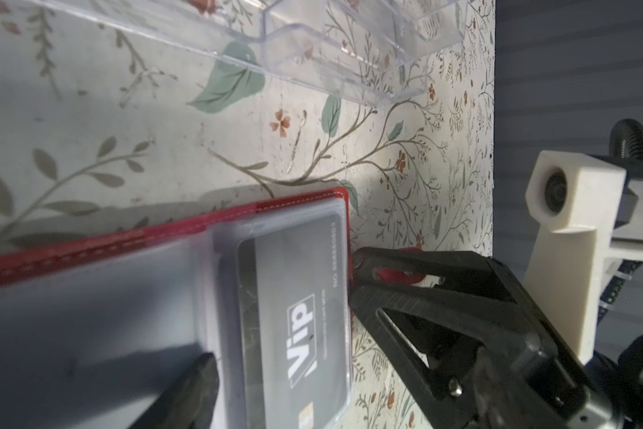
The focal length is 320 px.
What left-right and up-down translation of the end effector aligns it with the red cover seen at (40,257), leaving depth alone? 6.8 centimetres to the left, then 4.3 centimetres up.
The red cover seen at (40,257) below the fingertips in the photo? No.
